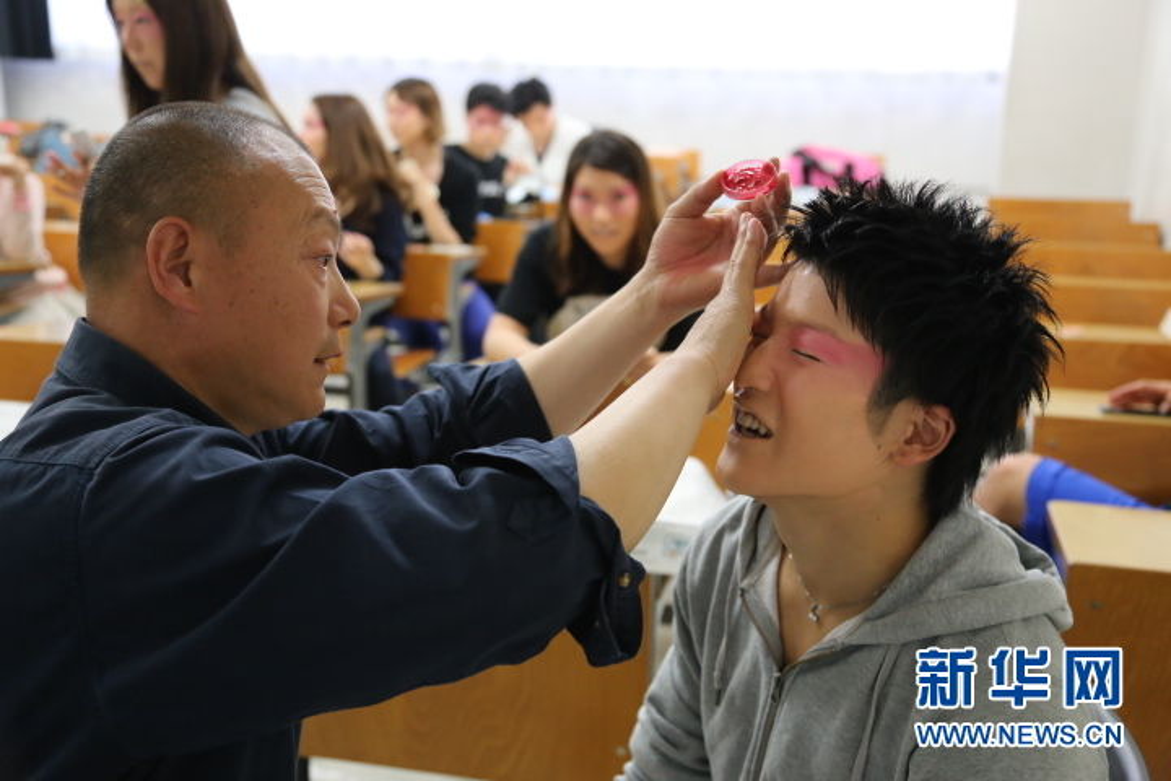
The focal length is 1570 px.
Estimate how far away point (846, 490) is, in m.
1.258
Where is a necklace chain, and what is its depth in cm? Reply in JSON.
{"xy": [820, 606], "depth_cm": 130.3}
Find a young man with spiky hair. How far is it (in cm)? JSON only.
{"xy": [869, 516], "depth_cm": 127.6}
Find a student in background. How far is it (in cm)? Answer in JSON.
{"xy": [363, 209], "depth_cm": 336.5}
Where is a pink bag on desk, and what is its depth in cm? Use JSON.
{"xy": [830, 166], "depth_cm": 480.5}
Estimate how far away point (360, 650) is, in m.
0.992
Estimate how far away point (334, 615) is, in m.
0.987
